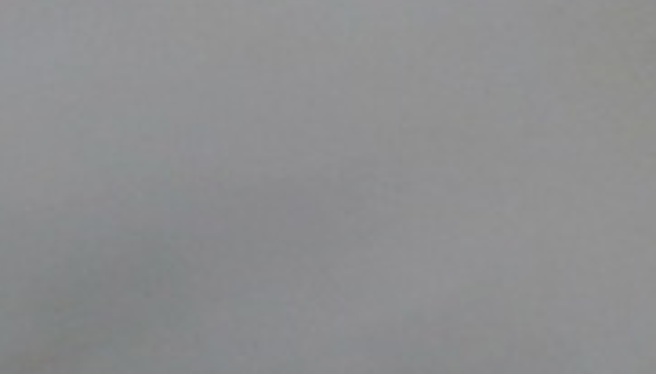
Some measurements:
The camera's distance to point (443, 16) comes out to 0.256 m.
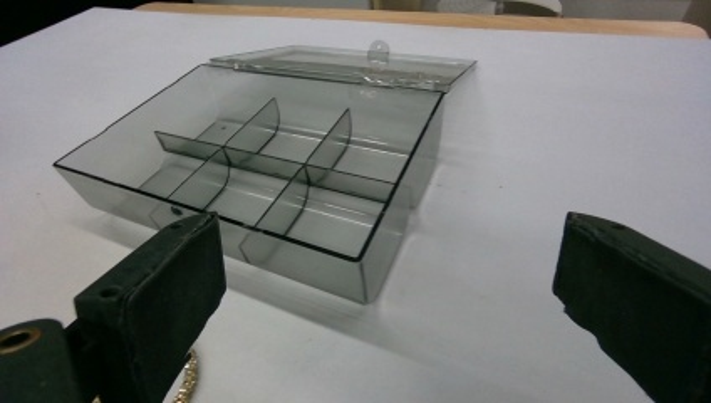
The camera's distance to the box at pixel (369, 252) comes out to 0.138 m.
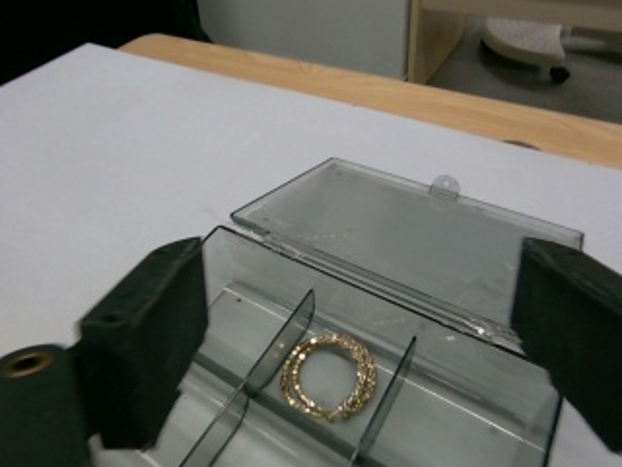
The camera's distance to the lid at pixel (397, 234) comes out to 0.276 m.
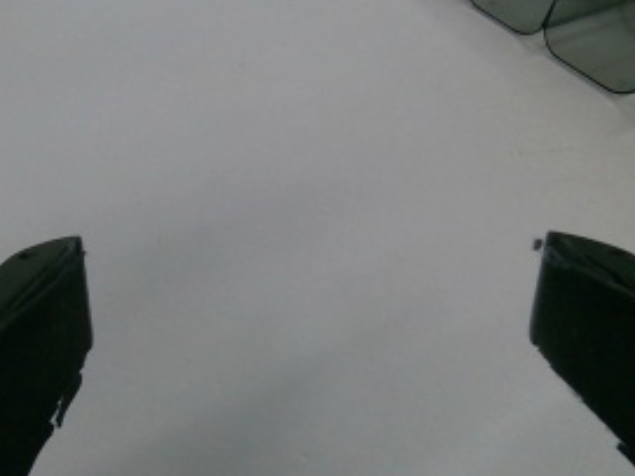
The camera's distance to the box at pixel (603, 17) comes out to 0.253 m.
